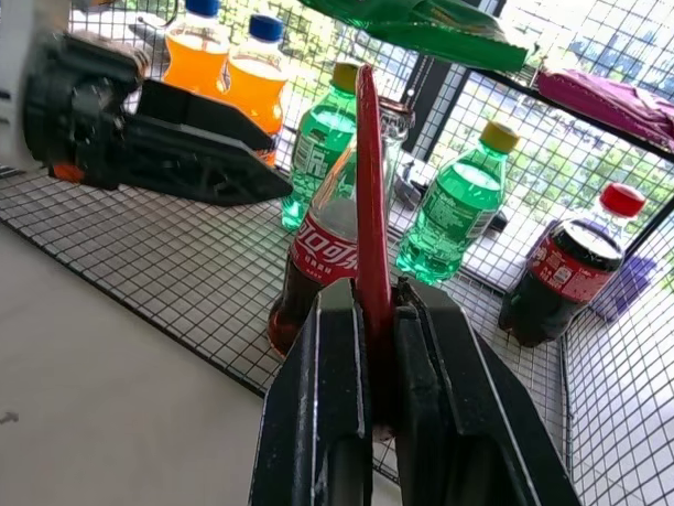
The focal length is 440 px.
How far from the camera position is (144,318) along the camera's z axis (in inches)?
11.20

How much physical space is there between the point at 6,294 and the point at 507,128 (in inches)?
14.64

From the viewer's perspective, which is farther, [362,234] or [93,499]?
[93,499]

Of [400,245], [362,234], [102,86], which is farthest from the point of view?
[400,245]

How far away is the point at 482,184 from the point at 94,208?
1.028ft

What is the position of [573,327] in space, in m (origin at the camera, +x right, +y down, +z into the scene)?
(0.240, 0.076, 0.440)

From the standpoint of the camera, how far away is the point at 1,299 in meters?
0.263

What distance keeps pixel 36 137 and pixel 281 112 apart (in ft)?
0.838

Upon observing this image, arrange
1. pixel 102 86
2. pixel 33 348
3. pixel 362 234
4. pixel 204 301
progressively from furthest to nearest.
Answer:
pixel 204 301 → pixel 33 348 → pixel 102 86 → pixel 362 234

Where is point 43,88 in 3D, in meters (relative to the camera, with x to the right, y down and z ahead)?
(-0.111, -0.062, 0.161)

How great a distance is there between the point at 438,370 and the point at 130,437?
0.219 meters

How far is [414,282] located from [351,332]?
2.0cm

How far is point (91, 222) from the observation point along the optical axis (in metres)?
0.335

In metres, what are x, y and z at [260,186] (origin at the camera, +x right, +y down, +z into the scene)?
(-0.033, -0.028, 0.186)

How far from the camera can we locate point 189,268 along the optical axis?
1.095 feet

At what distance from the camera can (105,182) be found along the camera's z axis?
179mm

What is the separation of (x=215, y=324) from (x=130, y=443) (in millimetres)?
95

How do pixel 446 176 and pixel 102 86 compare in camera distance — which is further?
pixel 446 176

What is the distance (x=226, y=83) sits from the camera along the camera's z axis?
0.387 meters

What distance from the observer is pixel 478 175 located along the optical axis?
1.149 ft

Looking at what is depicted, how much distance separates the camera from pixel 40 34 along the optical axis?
158mm

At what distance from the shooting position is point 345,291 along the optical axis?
0.265 feet

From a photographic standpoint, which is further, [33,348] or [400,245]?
[400,245]
